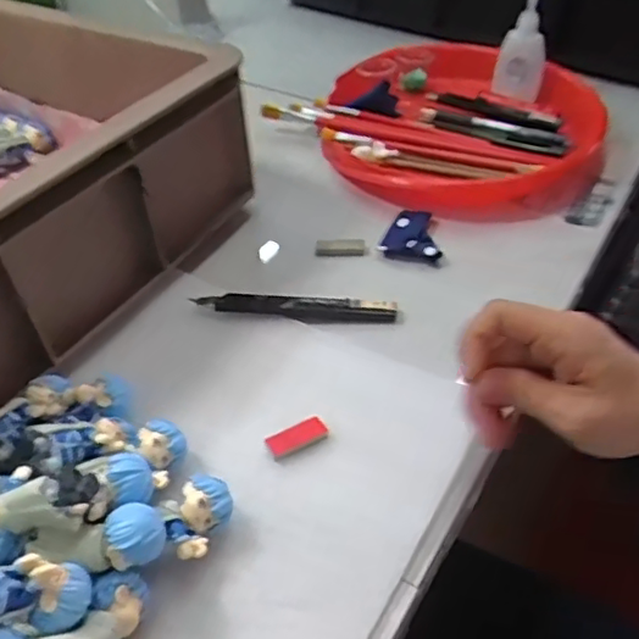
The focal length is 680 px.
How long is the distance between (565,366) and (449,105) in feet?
1.258

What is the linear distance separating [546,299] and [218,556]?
308 millimetres

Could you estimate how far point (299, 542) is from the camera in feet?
1.132

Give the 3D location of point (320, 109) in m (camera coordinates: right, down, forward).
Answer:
(0.001, -0.189, 0.611)

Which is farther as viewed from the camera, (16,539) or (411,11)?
(411,11)

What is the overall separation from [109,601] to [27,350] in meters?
0.160

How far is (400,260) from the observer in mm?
496

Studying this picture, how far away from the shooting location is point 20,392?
0.384 m

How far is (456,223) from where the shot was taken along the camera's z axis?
52.6 cm

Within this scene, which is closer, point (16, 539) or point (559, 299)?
point (16, 539)

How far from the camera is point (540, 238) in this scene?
20.19 inches

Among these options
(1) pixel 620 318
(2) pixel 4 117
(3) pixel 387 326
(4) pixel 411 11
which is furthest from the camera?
(4) pixel 411 11

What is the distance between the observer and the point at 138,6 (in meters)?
0.777

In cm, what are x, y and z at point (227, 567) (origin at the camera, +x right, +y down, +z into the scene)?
(-4.5, 12.2, 33.3)

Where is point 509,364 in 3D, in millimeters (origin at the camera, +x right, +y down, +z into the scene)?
(93, 22, 333)

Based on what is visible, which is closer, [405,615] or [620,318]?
[405,615]

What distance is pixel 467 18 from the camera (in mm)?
833

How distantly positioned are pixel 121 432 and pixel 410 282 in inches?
9.10

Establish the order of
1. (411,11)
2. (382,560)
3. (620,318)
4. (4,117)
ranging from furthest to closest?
(411,11)
(620,318)
(4,117)
(382,560)

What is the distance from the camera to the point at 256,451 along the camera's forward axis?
0.379 meters

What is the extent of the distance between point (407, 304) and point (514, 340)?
0.538 ft

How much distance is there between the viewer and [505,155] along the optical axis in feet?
1.858
